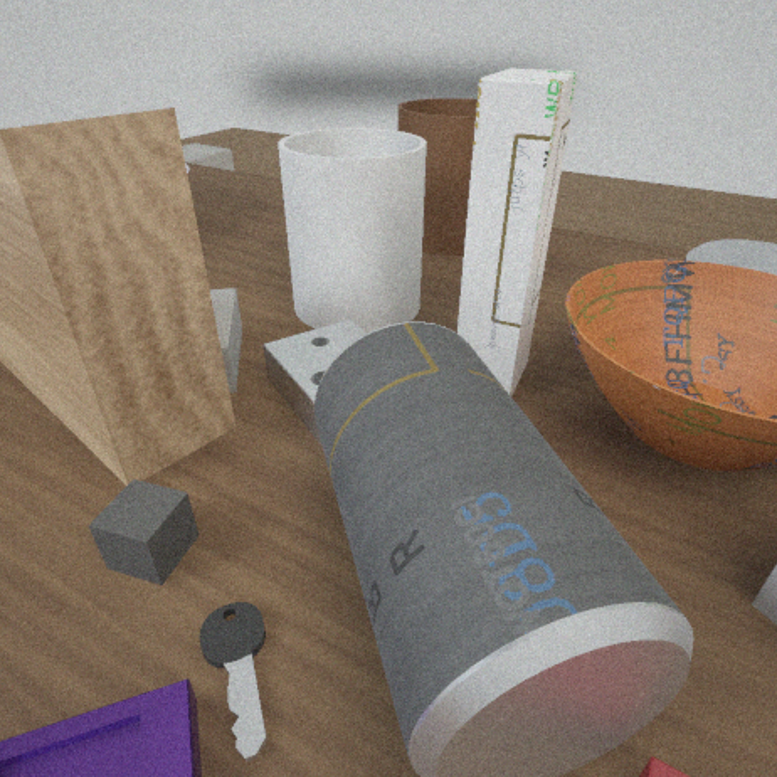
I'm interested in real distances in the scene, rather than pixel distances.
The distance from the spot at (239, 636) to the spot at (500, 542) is 9 cm.
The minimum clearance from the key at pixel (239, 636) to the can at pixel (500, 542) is 3 cm.
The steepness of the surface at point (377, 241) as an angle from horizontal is 90°.
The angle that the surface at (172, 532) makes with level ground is 90°.
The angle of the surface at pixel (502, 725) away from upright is 0°.
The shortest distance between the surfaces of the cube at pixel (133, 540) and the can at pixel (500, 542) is 5 cm.
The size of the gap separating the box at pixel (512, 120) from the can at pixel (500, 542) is 4 cm.
